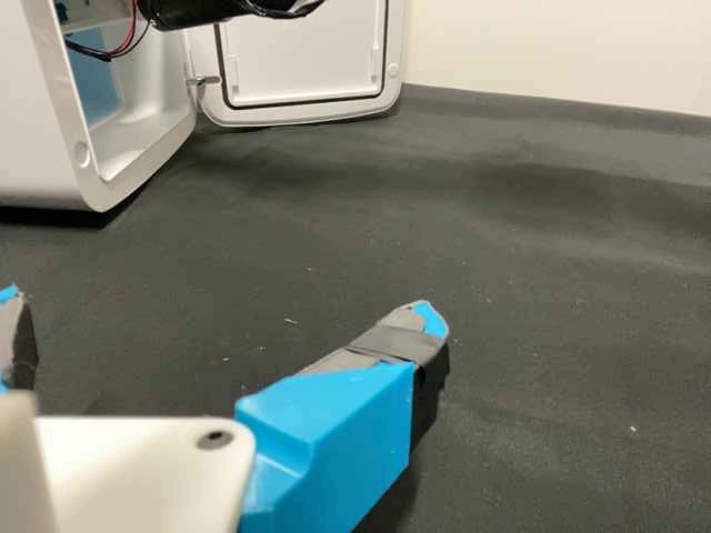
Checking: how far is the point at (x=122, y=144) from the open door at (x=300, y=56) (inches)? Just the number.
9.3
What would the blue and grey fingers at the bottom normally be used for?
They are used by a gripper to grasp and hold objects.
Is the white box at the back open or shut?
Open
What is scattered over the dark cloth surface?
Small pale specks
